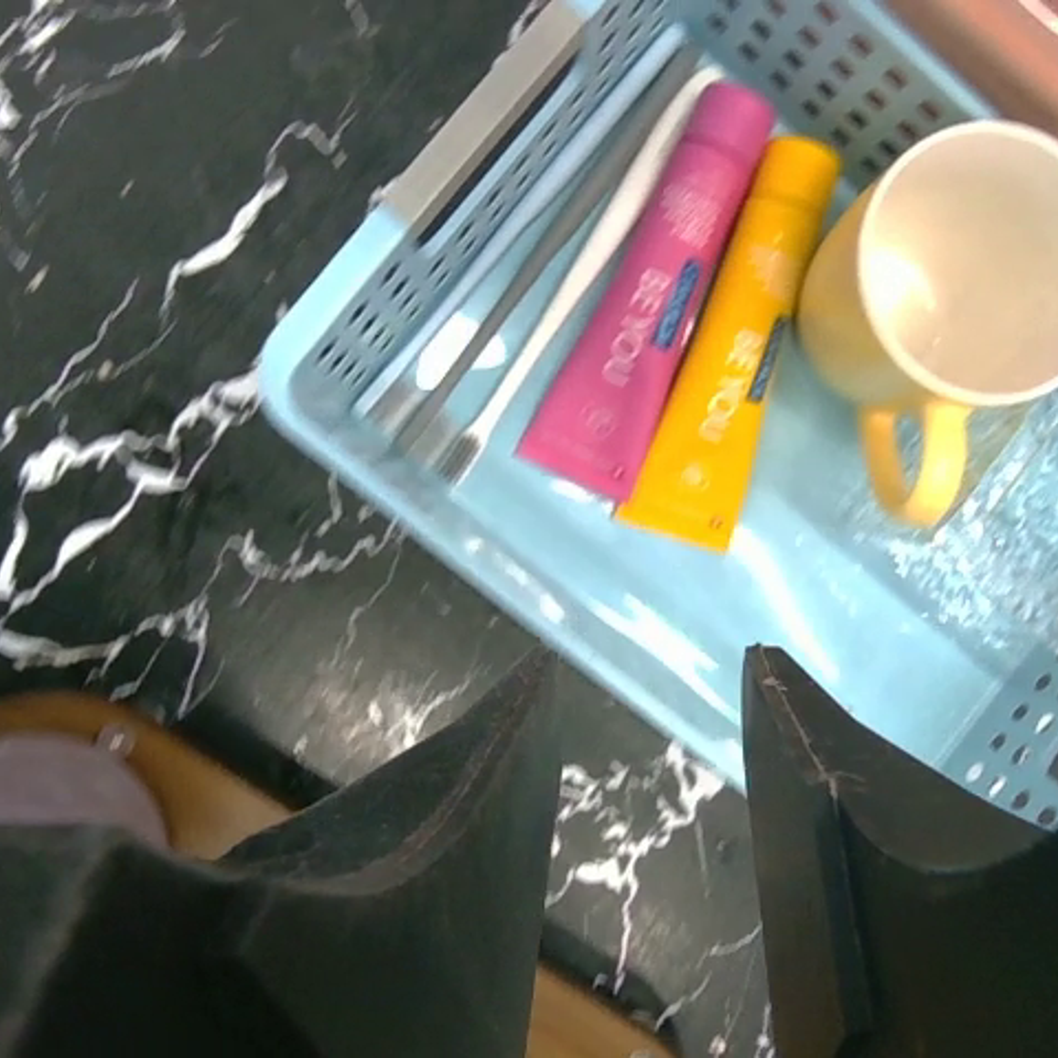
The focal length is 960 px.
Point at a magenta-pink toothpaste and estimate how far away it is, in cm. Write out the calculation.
Position in the image: (646, 300)
Opposite edges: (568, 482), (761, 97)
Apparent span = sqrt((761 - 568)**2 + (482 - 97)**2) = 431 px
Physical span ~ 15.0 cm
Depth = focal length * physical span / apparent span = 960 * 15.0 / 431 = 33.4 cm
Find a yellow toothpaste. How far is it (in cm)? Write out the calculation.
Position in the image: (732, 355)
Opposite edges: (669, 537), (802, 138)
Apparent span = sqrt((802 - 669)**2 + (537 - 138)**2) = 421 px
Physical span ~ 14.9 cm
Depth = focal length * physical span / apparent span = 960 * 14.9 / 421 = 34.0 cm
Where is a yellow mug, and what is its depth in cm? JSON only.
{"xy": [964, 276], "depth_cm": 32.3}
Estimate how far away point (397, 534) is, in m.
0.352
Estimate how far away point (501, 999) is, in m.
0.095
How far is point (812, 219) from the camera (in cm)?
33.8
